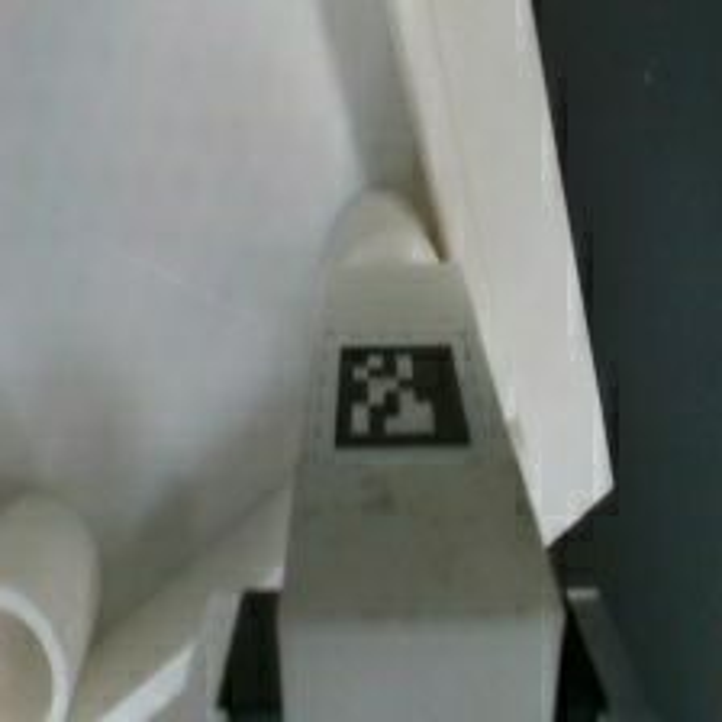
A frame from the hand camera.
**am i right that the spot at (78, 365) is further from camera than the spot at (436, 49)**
Yep

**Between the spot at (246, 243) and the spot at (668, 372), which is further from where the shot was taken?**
The spot at (668, 372)

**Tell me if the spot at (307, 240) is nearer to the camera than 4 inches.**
Nope

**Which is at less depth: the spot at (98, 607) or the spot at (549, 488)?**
The spot at (549, 488)

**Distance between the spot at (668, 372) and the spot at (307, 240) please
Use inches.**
Approximately 4.8 inches

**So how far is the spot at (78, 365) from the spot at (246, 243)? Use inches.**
Approximately 2.1 inches

